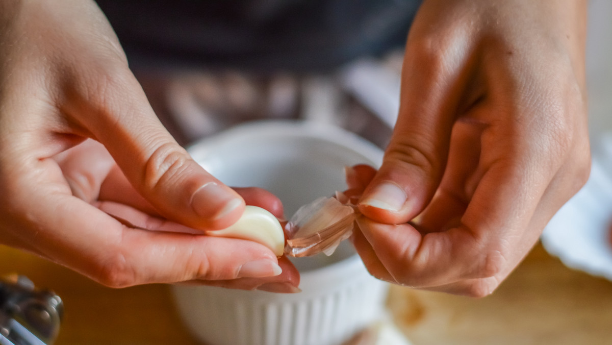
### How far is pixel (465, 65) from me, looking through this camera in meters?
Approx. 0.246 meters.

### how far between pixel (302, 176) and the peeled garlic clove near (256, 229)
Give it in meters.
Approx. 0.101 meters.

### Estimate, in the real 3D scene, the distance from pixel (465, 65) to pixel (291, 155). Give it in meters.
Approx. 0.116 meters.

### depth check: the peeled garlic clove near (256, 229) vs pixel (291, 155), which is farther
Pixel (291, 155).

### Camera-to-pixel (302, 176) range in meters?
Approx. 0.338 meters.

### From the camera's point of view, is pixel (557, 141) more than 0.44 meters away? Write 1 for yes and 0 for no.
0

